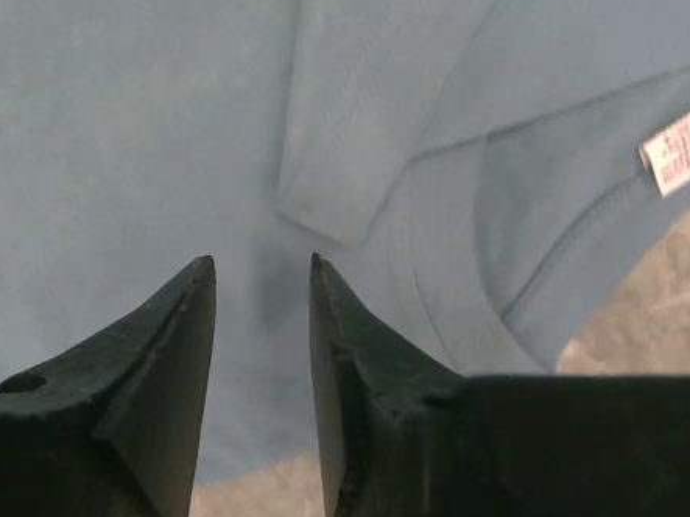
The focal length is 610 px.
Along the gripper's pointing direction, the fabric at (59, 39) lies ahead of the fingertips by 5.9 cm.
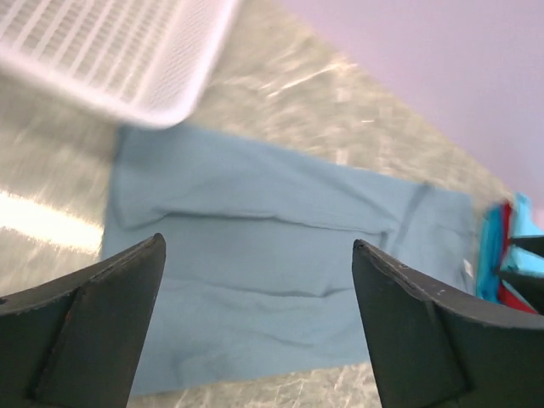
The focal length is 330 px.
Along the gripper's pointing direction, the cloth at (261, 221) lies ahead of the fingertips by 17.0 cm.
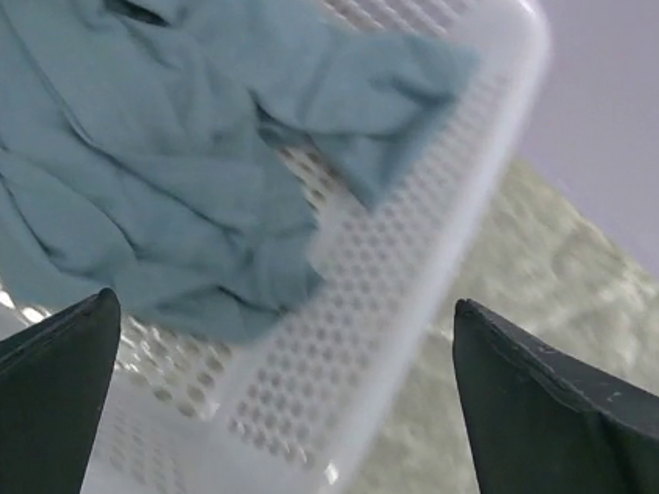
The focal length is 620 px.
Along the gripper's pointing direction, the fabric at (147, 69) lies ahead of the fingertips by 16.2 cm.
